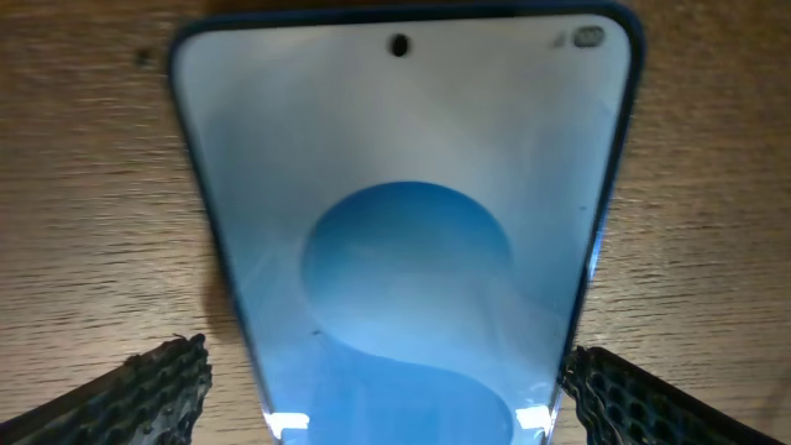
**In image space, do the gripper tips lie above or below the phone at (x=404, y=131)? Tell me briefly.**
In the picture, the gripper tips are below the phone at (x=404, y=131).

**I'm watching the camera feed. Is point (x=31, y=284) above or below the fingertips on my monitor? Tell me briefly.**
In the picture, point (x=31, y=284) is above the fingertips.

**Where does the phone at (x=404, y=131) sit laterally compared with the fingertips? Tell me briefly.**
Close to 0.1 inches right.

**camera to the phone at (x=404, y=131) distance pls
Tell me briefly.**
2.6 inches from the camera.

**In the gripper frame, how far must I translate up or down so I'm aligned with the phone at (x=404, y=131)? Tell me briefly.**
Looks like 2.2 inches up.

